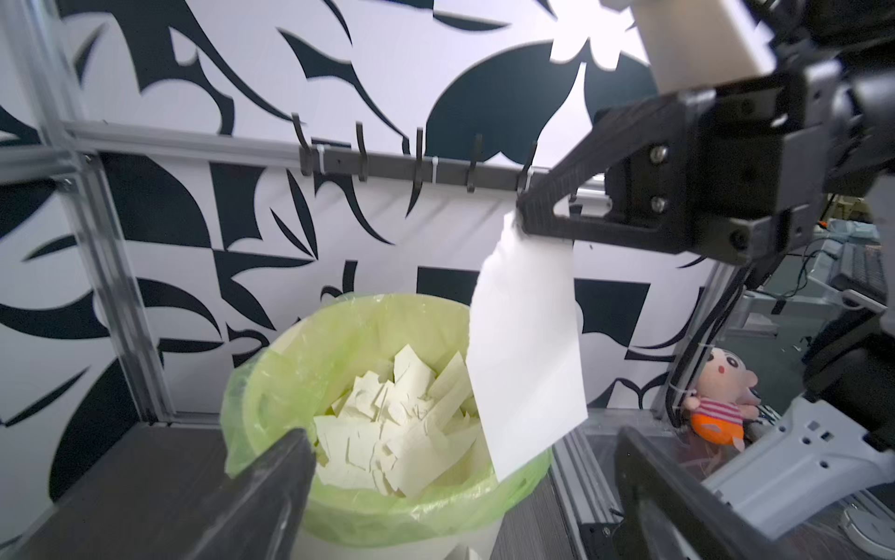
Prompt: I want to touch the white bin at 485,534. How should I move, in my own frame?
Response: right by 2.1 centimetres, down by 18.2 centimetres and forward by 6.2 centimetres

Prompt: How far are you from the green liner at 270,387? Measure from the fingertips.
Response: ~24.6 centimetres

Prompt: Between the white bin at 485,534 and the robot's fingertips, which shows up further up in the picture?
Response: the robot's fingertips

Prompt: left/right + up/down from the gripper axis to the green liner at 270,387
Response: left by 16.3 centimetres and down by 12.1 centimetres

